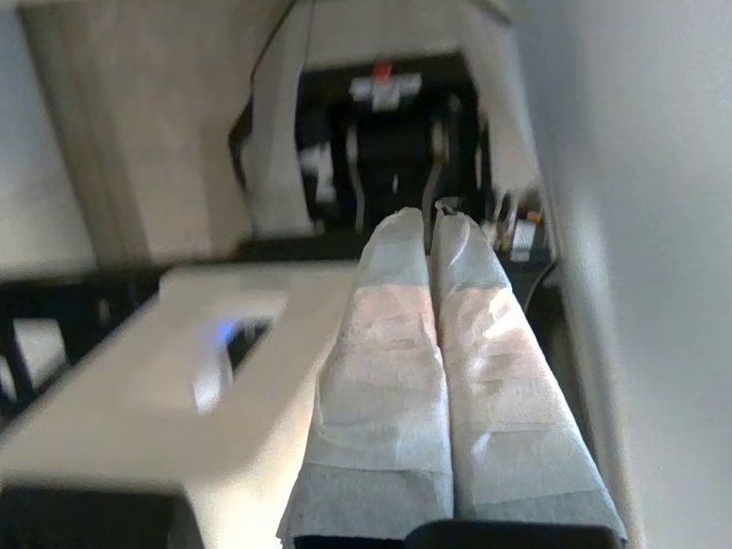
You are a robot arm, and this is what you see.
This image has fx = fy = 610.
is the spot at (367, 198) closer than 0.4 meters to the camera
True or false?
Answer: false
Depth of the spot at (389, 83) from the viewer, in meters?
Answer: about 0.859 meters
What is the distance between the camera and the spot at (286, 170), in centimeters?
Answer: about 87.1 centimeters
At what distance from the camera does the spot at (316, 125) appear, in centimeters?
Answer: about 87.0 centimeters
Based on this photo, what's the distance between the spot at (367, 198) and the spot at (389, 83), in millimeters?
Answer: about 173 millimeters
